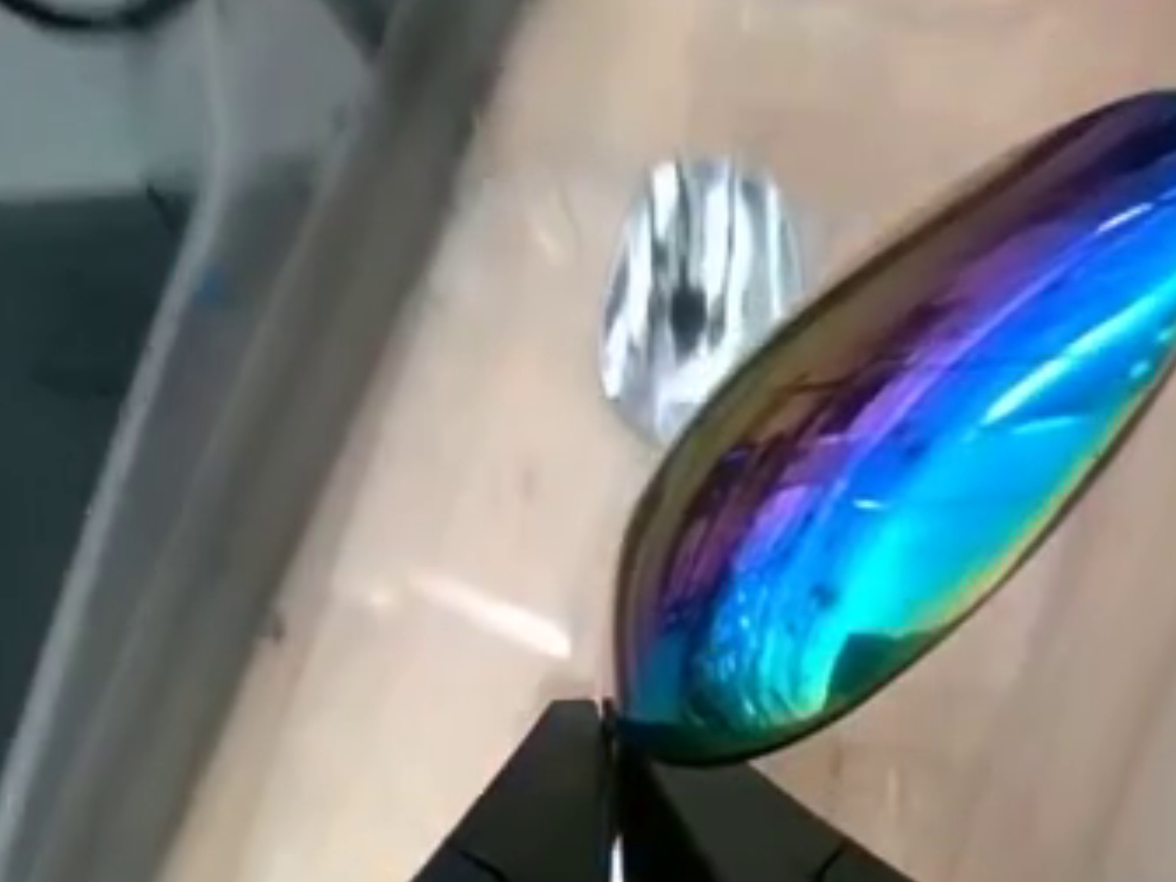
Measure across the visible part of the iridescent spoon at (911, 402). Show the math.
Actual size ≈ 2.4 cm
Edges: (812, 303), (1045, 535)
Size in the image = √((1045 − 812)² + (535 − 303)²) = 329 px
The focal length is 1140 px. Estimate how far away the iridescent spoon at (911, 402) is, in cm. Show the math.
Depth = focal length × actual size ÷ size in the image = 1140 × 2.4 ÷ 329 = 8.3 cm
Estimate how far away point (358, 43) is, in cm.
24.9
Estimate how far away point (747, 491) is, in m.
0.08
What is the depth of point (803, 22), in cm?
24.4
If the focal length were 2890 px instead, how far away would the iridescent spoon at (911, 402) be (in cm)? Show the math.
Depth = focal length × actual size ÷ size in the image = 2890 × 2.4 ÷ 329 = 21.1 cm
